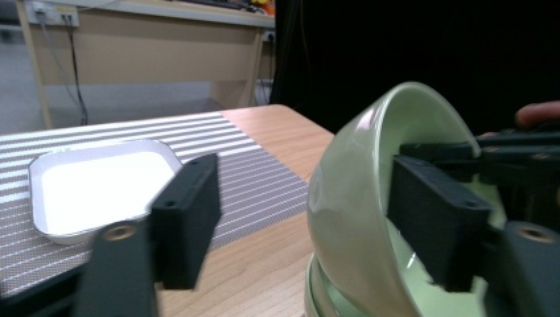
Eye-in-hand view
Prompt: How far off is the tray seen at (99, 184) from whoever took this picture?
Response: 32.8 cm

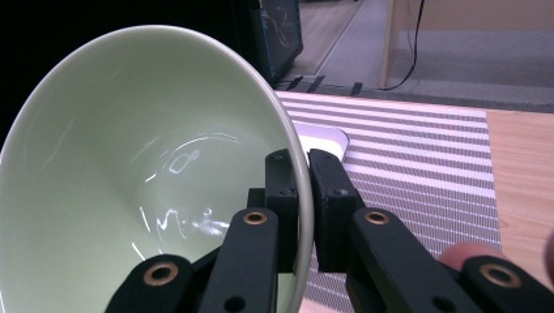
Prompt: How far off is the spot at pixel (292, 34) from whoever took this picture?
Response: 190.4 cm

